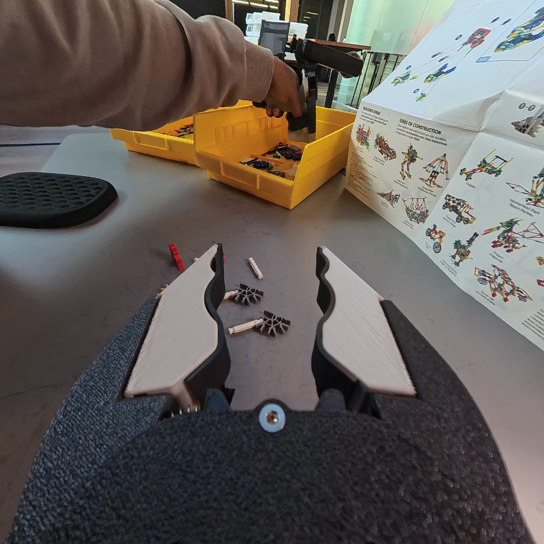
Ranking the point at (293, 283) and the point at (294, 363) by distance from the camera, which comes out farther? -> The point at (293, 283)
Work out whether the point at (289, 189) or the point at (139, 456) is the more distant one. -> The point at (289, 189)
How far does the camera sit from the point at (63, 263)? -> 25.9 centimeters
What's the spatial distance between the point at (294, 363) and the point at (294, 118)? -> 45.8 centimeters
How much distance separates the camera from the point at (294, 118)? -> 44.9 centimeters
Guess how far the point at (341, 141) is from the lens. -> 40.9 centimeters
